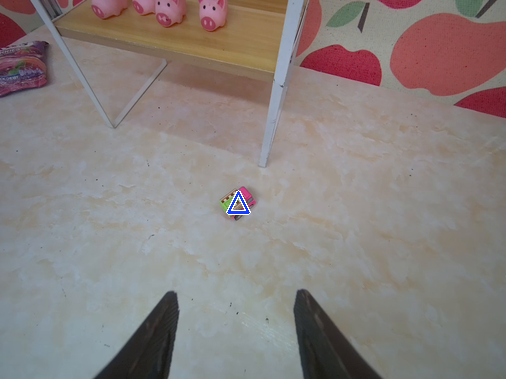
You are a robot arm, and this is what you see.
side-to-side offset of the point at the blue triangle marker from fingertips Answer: Something like 0.3 in to the right.
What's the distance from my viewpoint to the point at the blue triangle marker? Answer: 11.2 in from the camera.
